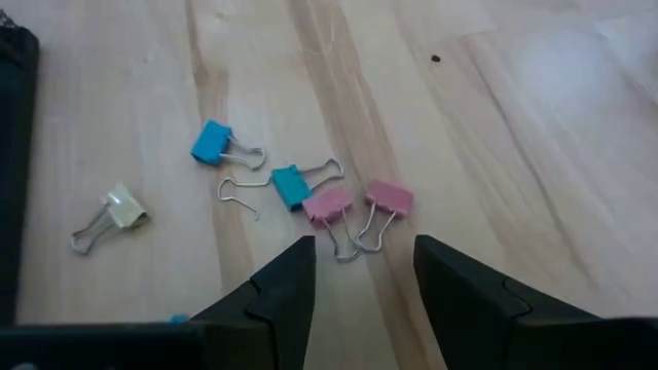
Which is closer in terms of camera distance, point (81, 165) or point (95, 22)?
point (81, 165)

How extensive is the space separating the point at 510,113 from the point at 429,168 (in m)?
0.05

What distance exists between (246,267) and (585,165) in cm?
13.6

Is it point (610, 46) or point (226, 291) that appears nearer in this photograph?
point (226, 291)

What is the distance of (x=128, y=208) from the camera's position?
11.7cm

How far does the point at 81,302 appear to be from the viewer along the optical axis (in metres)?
0.10

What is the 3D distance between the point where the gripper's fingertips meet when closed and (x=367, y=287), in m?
0.01

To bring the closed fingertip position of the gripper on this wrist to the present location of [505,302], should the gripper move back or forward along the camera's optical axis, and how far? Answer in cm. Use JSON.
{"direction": "back", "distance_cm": 4.7}

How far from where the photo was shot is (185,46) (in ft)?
0.49

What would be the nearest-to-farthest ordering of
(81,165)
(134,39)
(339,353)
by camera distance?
1. (339,353)
2. (81,165)
3. (134,39)

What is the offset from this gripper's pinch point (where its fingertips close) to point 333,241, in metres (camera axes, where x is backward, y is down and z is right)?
(-0.006, -0.001, -0.009)

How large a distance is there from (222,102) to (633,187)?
167mm

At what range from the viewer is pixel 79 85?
0.14 metres

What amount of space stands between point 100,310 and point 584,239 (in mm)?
166

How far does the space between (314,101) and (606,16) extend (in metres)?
0.16

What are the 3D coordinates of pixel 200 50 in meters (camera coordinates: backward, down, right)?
(-0.149, -0.062, -0.059)

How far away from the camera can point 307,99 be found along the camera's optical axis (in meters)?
0.14

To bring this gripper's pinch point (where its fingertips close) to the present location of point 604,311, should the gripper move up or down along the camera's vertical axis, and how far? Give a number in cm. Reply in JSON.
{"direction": "down", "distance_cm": 2.2}

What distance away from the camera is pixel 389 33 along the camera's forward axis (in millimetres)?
157

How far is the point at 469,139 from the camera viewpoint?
13.4 cm

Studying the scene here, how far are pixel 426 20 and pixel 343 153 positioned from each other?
0.284 ft

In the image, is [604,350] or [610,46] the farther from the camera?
[610,46]

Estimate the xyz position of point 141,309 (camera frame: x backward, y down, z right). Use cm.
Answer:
(-10.5, 3.8, -6.0)

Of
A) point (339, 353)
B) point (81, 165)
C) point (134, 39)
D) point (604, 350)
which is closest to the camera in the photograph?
point (604, 350)

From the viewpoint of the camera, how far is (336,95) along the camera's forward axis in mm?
141

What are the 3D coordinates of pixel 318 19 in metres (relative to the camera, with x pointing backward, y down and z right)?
(-0.159, -0.082, -0.007)

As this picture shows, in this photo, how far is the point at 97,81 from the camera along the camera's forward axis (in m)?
0.14
